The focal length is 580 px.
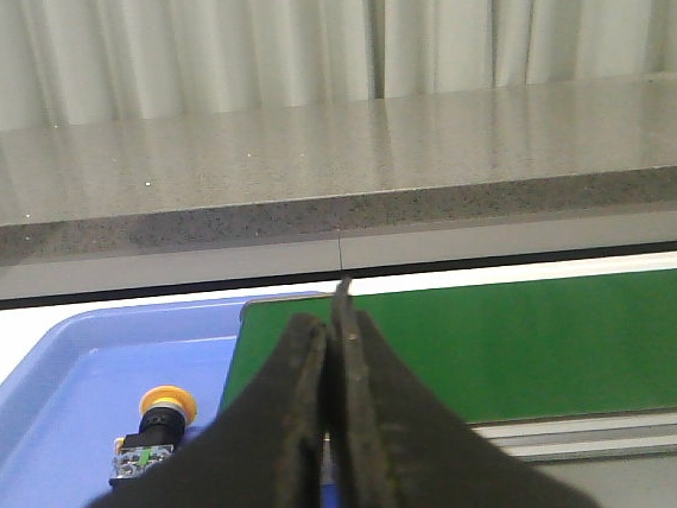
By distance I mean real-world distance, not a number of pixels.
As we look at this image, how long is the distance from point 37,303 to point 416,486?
2.193ft

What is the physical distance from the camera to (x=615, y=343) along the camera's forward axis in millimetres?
361

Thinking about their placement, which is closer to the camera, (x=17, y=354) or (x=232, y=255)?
(x=17, y=354)

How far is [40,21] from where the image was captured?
111.1 centimetres

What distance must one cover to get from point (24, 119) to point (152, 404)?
3.363 ft

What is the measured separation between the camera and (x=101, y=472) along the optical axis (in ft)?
1.28

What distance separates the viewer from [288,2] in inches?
43.36

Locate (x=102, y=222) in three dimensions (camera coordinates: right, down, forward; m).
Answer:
(-0.244, -0.033, 0.599)

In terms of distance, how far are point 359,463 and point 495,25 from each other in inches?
48.37

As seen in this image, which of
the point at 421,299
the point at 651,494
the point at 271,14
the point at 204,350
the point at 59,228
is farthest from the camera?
the point at 271,14

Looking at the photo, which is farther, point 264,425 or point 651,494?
point 651,494

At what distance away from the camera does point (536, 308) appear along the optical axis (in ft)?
1.34

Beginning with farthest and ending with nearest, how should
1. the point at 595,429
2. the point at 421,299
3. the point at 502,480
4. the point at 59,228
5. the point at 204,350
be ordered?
the point at 59,228 → the point at 204,350 → the point at 421,299 → the point at 595,429 → the point at 502,480

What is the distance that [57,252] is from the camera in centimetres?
61.3

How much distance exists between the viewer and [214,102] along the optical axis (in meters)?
1.19

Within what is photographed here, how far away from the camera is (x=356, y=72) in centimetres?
117.7

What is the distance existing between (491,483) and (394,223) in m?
0.55

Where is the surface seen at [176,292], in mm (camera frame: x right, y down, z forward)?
(-178, 42, 643)

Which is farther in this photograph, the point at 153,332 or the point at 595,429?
the point at 153,332

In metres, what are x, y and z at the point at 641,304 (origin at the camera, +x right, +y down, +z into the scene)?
(0.203, 0.033, 0.400)

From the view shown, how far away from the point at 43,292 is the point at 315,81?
28.85 inches

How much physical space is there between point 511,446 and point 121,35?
110.3 cm

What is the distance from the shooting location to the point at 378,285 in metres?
0.61
